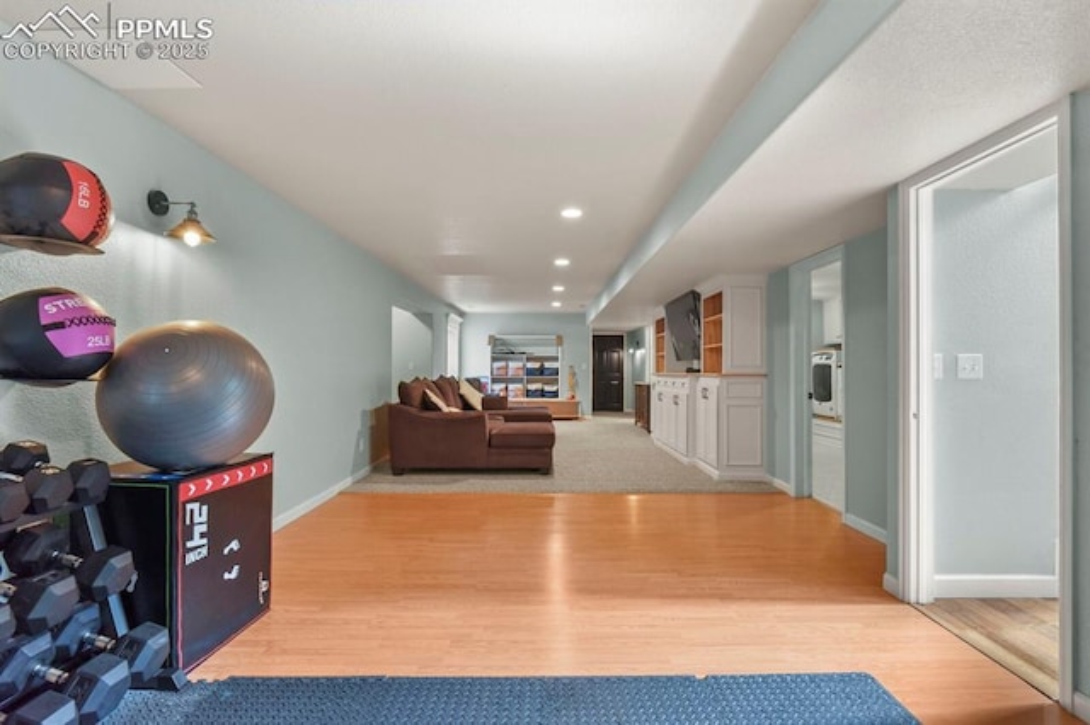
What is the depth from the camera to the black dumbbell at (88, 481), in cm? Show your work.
Edge pixels: (88, 458), (88, 505)
Real size parallel to the image plane ≈ 15.2 cm
Size in the image = 505 − 458 = 47 px
Focal length ≈ 530 px
Depth = focal length × real size ÷ size in the image = 530 × 15.2 ÷ 47 = 171.4 cm
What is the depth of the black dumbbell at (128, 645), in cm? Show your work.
Edge pixels: (61, 626), (165, 667)
Real size parallel to the image plane ≈ 36.5 cm
Size in the image = √((165 − 61)² + (667 − 626)²) = 112 px
Depth = focal length × real size ÷ size in the image = 530 × 36.5 ÷ 112 = 172.7 cm
